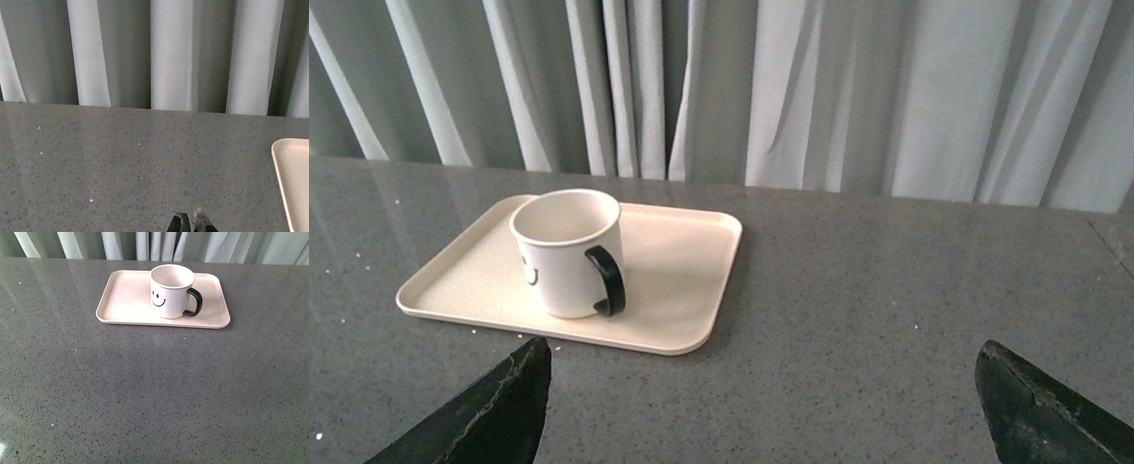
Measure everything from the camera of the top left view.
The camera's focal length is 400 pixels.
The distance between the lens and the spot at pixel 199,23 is 610 millimetres.
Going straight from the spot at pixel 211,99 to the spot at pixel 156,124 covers 126 millimetres.
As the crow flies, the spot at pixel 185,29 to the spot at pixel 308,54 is 194 millimetres.
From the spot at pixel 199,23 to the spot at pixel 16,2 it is 281 millimetres.
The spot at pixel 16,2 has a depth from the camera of 610 millimetres.
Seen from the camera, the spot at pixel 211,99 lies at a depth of 703 millimetres.
